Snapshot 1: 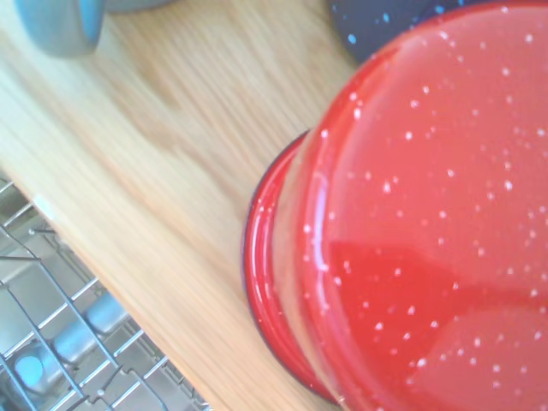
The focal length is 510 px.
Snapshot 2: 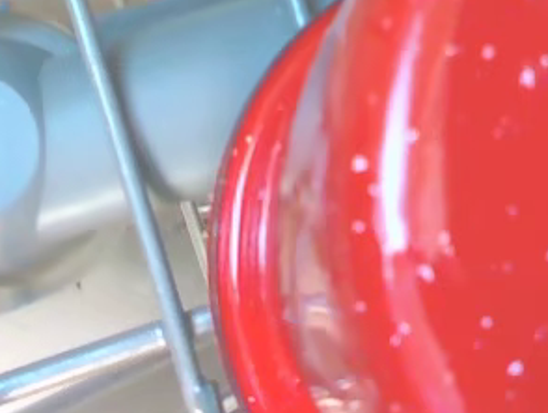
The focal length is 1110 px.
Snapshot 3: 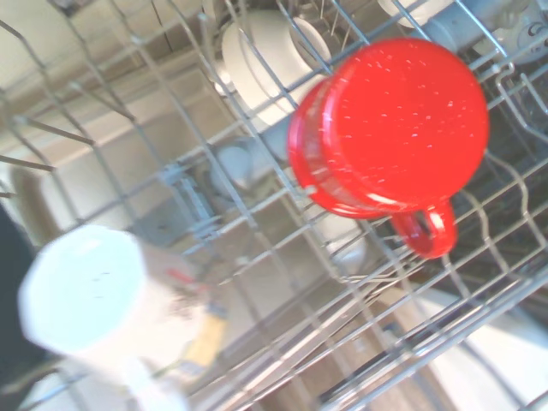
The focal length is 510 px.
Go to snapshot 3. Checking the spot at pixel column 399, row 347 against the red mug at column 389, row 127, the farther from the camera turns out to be the spot at pixel column 399, row 347.
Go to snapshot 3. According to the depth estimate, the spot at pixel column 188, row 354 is 0.261 m from the camera.
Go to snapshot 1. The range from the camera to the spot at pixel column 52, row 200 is 0.145 m.
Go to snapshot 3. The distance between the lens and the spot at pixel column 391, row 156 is 0.231 m.
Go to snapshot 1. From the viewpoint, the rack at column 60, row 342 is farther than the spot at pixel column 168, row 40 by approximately 0.241 m.
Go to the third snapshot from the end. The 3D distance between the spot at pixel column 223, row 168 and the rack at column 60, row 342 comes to 0.308 m.
